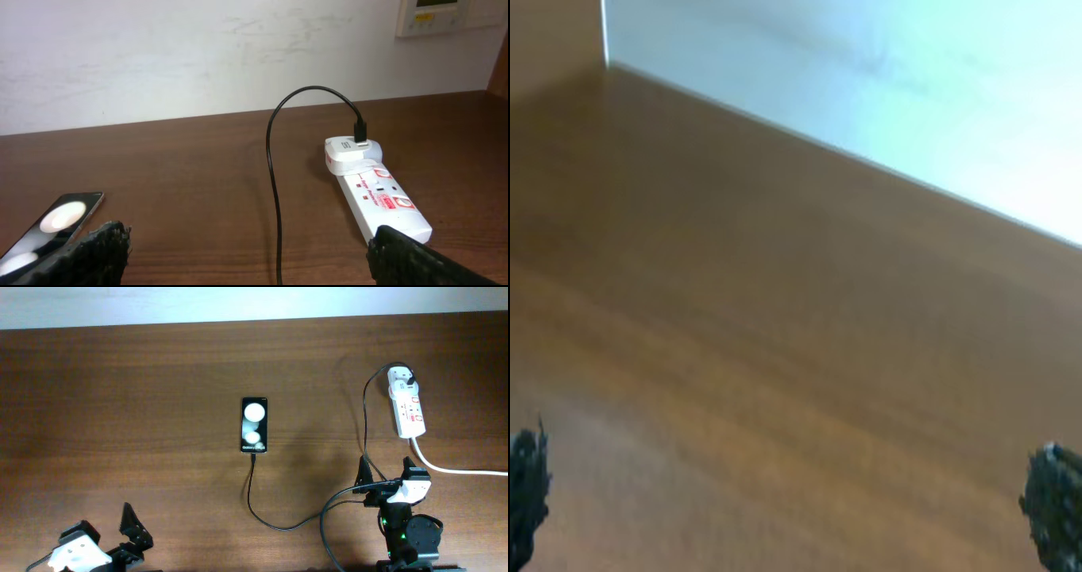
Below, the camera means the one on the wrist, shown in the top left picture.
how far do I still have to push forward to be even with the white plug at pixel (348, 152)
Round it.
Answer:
23 centimetres
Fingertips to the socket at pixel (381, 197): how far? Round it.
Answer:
26 centimetres
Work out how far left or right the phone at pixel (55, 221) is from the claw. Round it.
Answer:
Left: 27 centimetres
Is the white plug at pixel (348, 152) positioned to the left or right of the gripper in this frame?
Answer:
Right
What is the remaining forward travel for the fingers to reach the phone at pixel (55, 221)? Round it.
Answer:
20 centimetres
